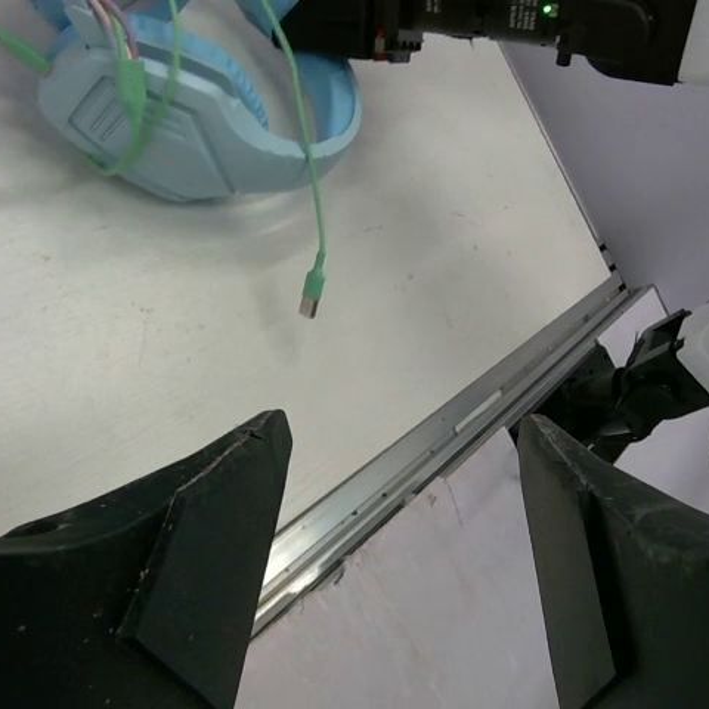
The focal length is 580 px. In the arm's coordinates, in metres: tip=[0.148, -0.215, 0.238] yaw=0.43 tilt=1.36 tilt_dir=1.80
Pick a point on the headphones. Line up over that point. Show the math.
Headphones: at (183, 126)
Going straight down, the gripper lands at: (126, 514)
Error right in the image ≈ -0.031 m (as if seen from straight overhead; perspective puts the point's pixel right of the landing spot)
Error up in the image ≈ 0.192 m
Image right, in the arm's axes = (cos(yaw), sin(yaw)) = (cos(0.43), sin(0.43)) = (0.909, 0.417)
Image up, in the arm's axes = (-sin(yaw), cos(yaw)) = (-0.417, 0.909)
Move = error right * image right + error up * image up = -0.031 * (0.909, 0.417) + 0.192 * (-0.417, 0.909) = (-0.108, 0.162) m
Goal = tip + move = (0.148, -0.215) + (-0.108, 0.162) = (0.040, -0.053) m
Length of the move = sqrt((-0.108)^2 + 0.162^2) = 0.195 m
Lined up before the move (within 0.02 m)? 0.195 >= 0.02, so no
